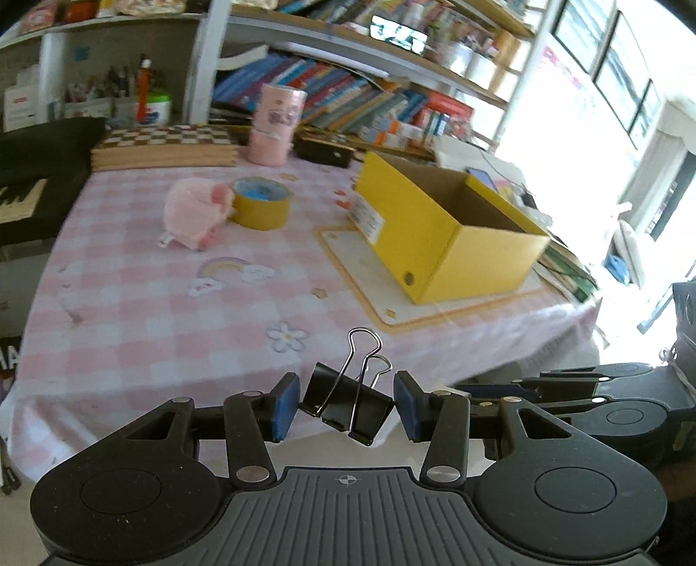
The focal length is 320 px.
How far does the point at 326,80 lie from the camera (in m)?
0.70

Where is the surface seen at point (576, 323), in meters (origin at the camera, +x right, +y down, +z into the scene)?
(0.696, 0.071, 0.824)

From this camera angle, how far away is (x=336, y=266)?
0.41 m

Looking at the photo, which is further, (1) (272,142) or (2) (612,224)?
(2) (612,224)

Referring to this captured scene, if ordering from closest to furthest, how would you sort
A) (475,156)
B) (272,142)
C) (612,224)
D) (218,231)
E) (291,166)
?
(218,231), (272,142), (291,166), (475,156), (612,224)

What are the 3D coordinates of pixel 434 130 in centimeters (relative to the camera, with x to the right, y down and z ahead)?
(27.3, -54.4, 91.8)

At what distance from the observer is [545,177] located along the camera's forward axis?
5.526 ft

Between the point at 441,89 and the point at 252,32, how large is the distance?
76.1 cm

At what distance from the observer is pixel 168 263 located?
319 mm

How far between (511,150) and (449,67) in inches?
37.23

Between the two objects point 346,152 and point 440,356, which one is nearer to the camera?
point 440,356

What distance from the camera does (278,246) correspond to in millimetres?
402

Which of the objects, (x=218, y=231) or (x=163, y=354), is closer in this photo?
(x=163, y=354)

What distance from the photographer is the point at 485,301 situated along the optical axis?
45.4 centimetres

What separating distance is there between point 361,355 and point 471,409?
0.22m

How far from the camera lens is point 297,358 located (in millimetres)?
284

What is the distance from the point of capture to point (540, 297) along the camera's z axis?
53.8 centimetres

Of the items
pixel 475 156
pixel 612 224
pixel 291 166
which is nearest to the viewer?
pixel 291 166

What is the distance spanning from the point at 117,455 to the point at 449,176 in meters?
0.60

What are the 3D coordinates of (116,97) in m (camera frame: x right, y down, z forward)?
(-0.586, -0.510, 0.537)

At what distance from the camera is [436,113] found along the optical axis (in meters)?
0.90

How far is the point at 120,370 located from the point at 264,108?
0.52 meters

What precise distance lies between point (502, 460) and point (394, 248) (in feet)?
1.23
